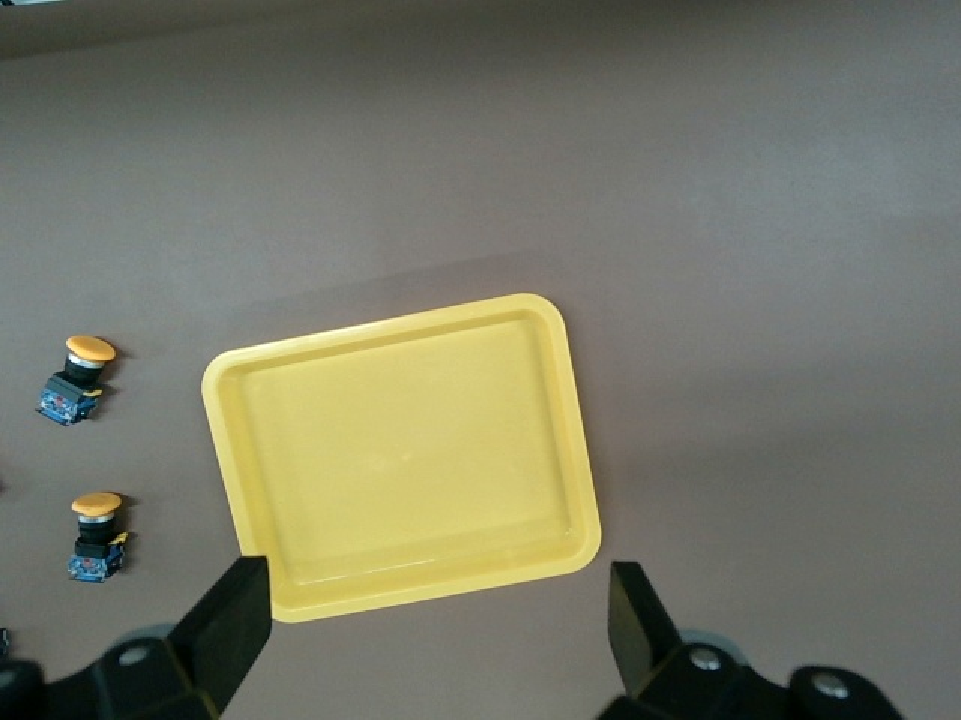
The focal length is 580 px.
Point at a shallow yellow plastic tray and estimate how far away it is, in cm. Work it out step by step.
Location: (401, 456)
Endpoints: (227, 494), (582, 425)
Size in the image = √((582 - 227)² + (494 - 425)²) = 362 px
Actual size ≈ 33.4 cm
Distance from the camera = focal length × actual size / size in the image = 580 × 33.4 / 362 = 53.5 cm
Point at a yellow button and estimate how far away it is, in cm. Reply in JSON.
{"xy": [92, 348], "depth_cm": 52.6}
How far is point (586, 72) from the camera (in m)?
0.524
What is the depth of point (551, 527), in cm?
56.7
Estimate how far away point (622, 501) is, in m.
0.563
